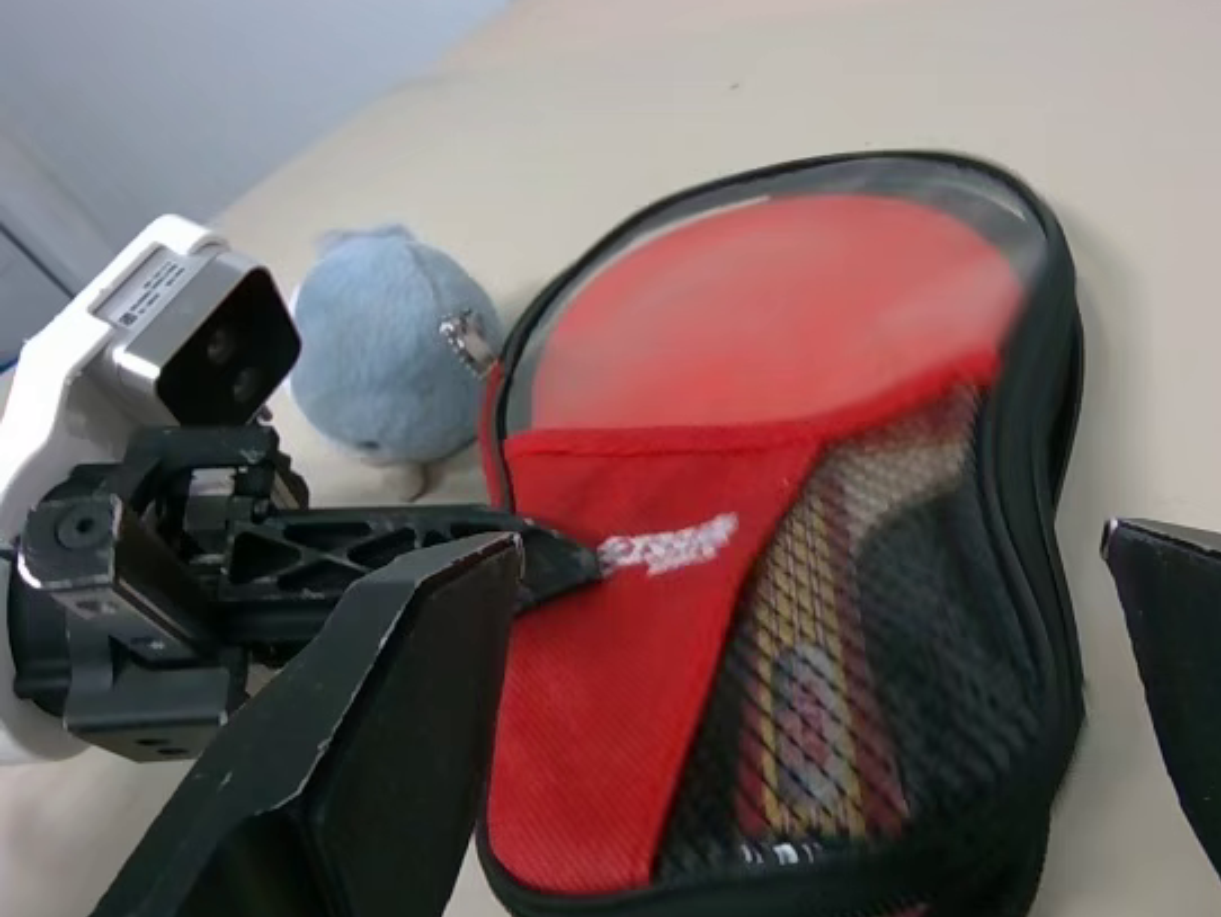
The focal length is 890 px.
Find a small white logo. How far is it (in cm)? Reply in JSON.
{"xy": [663, 553], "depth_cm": 19.5}
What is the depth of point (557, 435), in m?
0.240
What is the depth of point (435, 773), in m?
0.075
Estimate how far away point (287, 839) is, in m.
0.058
